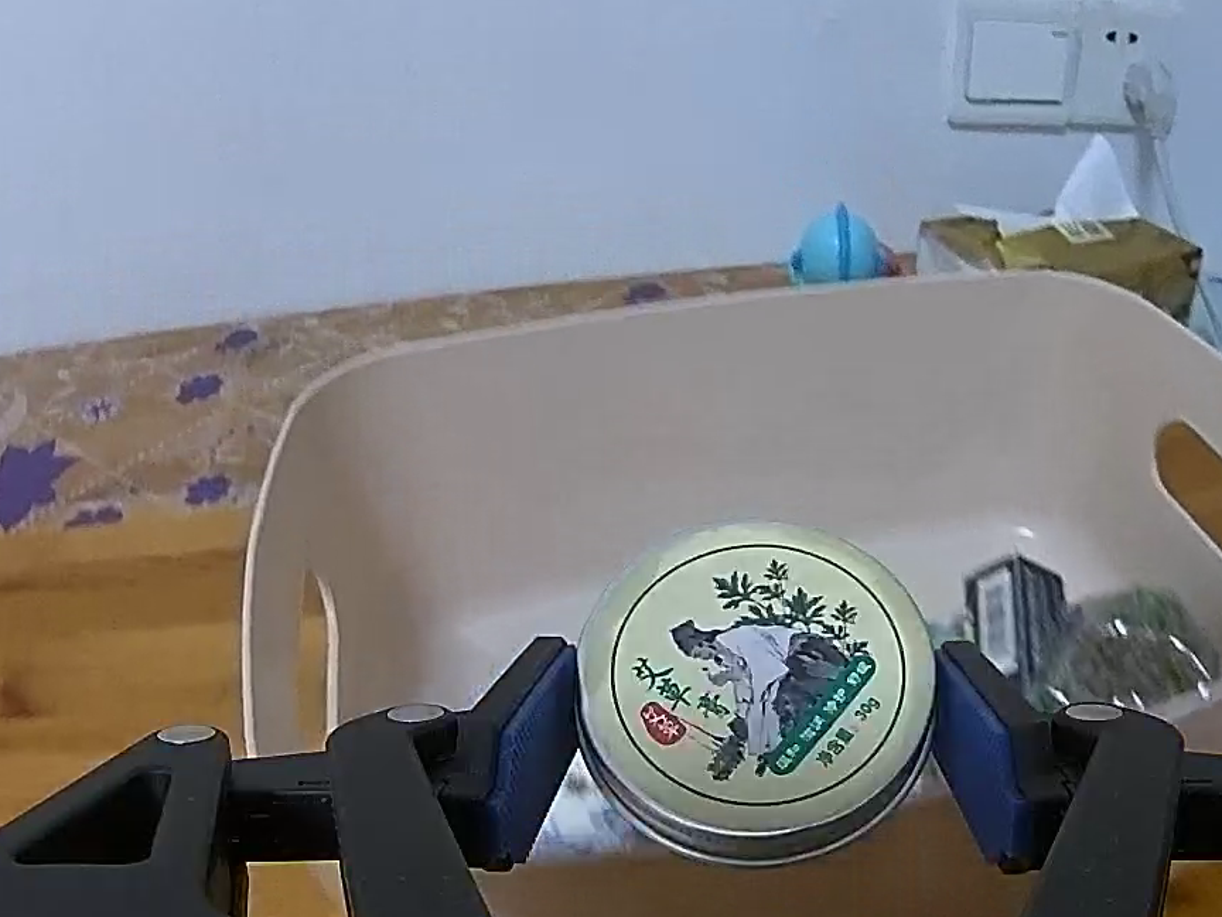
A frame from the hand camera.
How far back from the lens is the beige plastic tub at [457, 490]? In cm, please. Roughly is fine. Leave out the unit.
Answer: 36
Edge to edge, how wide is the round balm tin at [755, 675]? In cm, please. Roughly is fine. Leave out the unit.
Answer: 5
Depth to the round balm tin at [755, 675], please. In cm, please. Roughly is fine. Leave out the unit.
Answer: 14
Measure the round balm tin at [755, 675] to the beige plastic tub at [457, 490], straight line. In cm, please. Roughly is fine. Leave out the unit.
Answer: 24
